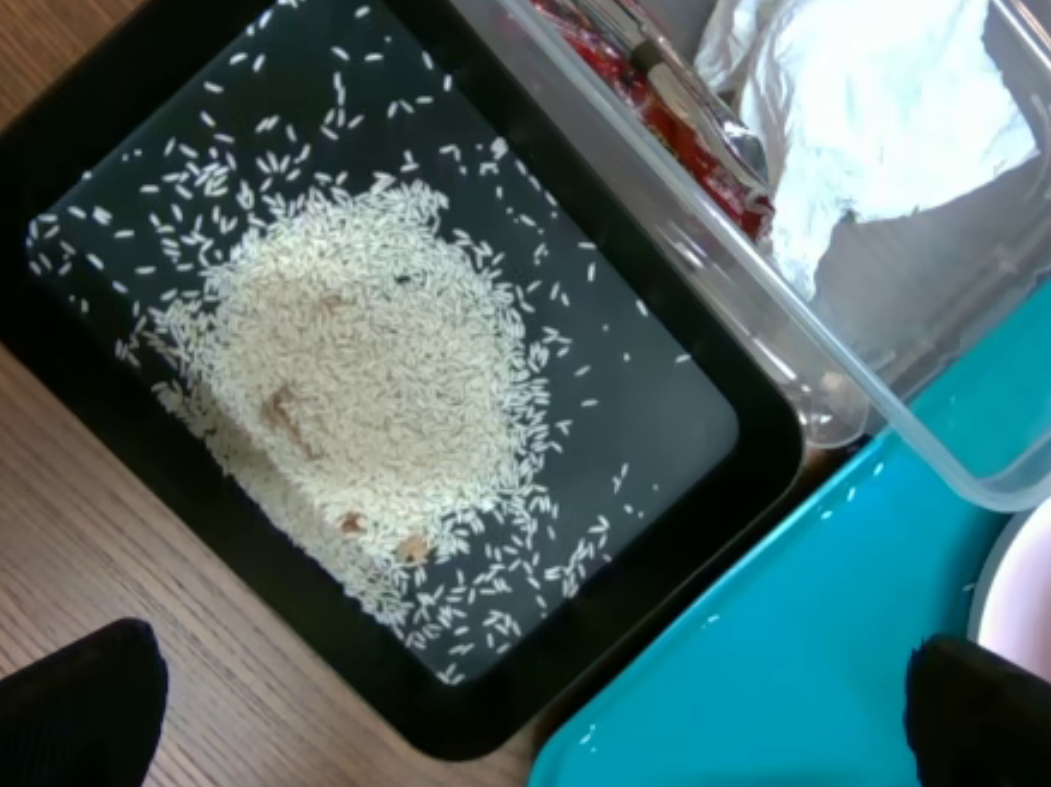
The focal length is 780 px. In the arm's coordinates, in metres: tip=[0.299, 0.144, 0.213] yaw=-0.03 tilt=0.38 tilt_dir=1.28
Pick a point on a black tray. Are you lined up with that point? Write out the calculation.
Black tray: at (22, 181)
Where the gripper would land: (483, 425)
Error right in the picture ≈ -0.165 m
Error up in the picture ≈ 0.091 m
Picture right, in the arm's axes = (cos(yaw), sin(yaw)) = (cos(-0.03), sin(-0.03)) = (1.000, -0.030)
Picture up, in the arm's axes = (-sin(yaw), cos(yaw)) = (0.030, 1.000)
Move = error right × picture right + error up × picture up = -0.165 × (1.000, -0.030) + 0.091 × (0.030, 1.000) = (-0.162, 0.096) m
New position = tip + move = (0.299, 0.144) + (-0.162, 0.096) = (0.137, 0.240) m
Length of the move = √((-0.162)² + 0.096²) = 0.188 m
Lined up (within 0.02 m)? 0.188 ≥ 0.02, so no
